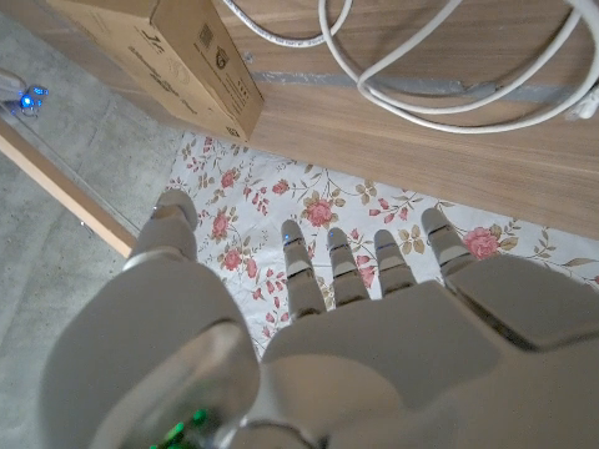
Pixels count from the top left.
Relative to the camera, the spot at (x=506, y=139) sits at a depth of 28 cm.
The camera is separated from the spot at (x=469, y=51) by 21 cm.
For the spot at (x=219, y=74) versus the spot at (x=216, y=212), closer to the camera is the spot at (x=219, y=74).
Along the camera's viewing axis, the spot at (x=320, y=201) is 59 cm out.
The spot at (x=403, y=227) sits 50 cm from the camera.
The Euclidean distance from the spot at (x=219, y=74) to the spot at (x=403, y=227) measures 37 cm.
